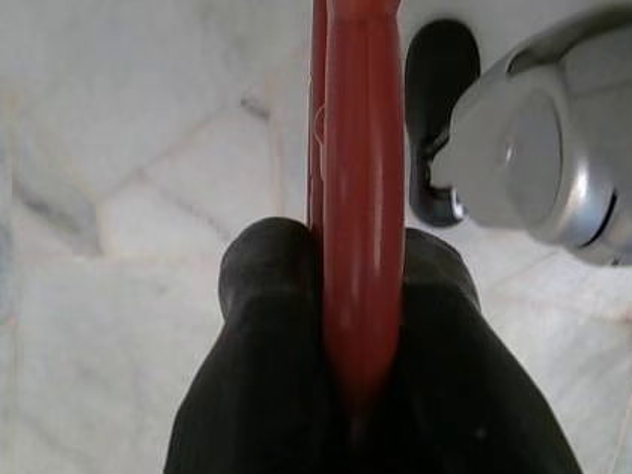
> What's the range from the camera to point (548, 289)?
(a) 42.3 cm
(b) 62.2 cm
b
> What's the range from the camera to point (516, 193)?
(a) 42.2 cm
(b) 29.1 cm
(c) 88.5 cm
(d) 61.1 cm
b
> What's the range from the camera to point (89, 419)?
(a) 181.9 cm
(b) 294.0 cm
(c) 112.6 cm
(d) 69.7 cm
d
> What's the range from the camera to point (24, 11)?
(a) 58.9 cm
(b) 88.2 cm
a
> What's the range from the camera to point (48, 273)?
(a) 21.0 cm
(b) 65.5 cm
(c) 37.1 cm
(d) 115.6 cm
b
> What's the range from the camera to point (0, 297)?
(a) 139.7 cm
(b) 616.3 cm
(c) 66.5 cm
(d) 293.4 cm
c
